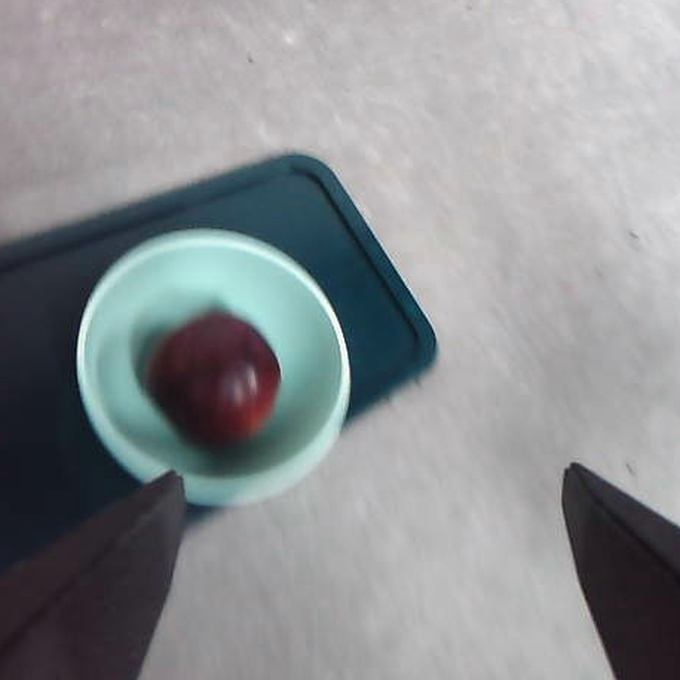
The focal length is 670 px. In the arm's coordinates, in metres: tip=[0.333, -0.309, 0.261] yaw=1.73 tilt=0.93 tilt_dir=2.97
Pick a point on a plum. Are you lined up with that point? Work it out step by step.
Plum: at (217, 379)
Going straight down, the gripper lands at: (179, 618)
Offset right in the image ~ -0.007 m (measured parallel to the ground, though from here the point appears right of the landing spot)
Offset up in the image ~ 0.090 m
Image right, in the arm's axes = (cos(yaw), sin(yaw)) = (cos(1.73), sin(1.73)) = (-0.159, 0.987)
Image up, in the arm's axes = (-sin(yaw), cos(yaw)) = (-0.987, -0.159)
Move = offset right * image right + offset up * image up = -0.007 * (-0.159, 0.987) + 0.090 * (-0.987, -0.159) = (-0.088, -0.021) m
Target = tip + move = (0.333, -0.309) + (-0.088, -0.021) = (0.245, -0.330) m
Length of the move = sqrt((-0.088)**2 + (-0.021)**2) = 0.090 m
Lined up (within 0.02 m)? 0.090 >= 0.02, so no
